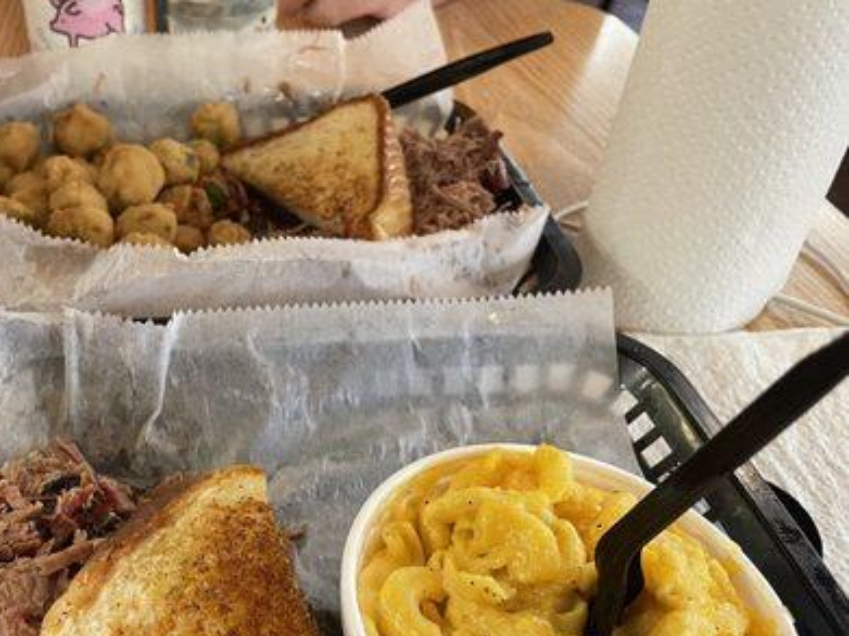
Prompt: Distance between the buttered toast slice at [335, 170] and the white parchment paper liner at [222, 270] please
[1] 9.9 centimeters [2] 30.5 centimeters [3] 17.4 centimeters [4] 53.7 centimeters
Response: [1]

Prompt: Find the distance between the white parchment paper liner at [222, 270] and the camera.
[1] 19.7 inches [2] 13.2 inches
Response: [1]

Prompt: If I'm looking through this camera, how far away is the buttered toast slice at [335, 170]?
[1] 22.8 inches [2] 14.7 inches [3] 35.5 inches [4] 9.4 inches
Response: [1]

